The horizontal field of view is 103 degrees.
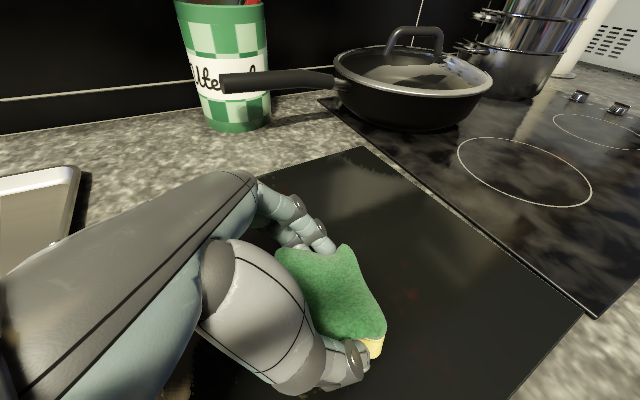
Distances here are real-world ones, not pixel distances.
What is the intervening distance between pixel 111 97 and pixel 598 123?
2.898 feet

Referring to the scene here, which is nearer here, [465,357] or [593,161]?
[465,357]

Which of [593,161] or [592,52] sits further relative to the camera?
[592,52]

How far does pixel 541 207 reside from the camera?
0.311 metres

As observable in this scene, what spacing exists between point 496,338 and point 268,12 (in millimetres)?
535

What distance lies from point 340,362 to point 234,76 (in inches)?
12.53

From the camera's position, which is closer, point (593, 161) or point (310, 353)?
point (310, 353)

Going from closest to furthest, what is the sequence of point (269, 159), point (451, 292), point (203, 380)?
point (203, 380)
point (451, 292)
point (269, 159)

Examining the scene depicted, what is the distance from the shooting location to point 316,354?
10.4 centimetres

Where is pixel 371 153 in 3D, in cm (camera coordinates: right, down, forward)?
(7.6, -6.9, 38.0)

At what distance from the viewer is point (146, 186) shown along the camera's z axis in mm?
312

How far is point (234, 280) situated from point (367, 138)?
0.373m

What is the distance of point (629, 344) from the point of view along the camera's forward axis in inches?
8.00

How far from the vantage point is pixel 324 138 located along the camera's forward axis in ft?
1.379

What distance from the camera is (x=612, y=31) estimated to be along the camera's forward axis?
80.3 centimetres

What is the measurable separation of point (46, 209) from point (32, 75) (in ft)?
0.725

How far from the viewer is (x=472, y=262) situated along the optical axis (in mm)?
245

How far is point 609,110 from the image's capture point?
0.547 m

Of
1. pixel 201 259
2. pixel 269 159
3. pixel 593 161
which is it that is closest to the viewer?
pixel 201 259

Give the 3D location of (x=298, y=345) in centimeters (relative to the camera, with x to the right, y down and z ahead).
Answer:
(-0.8, 5.4, 9.5)

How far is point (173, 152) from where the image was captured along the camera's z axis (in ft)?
1.210

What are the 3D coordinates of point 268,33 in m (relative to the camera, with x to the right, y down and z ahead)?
(-0.091, -0.295, 0.456)

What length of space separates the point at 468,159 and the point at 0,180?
58.3 cm
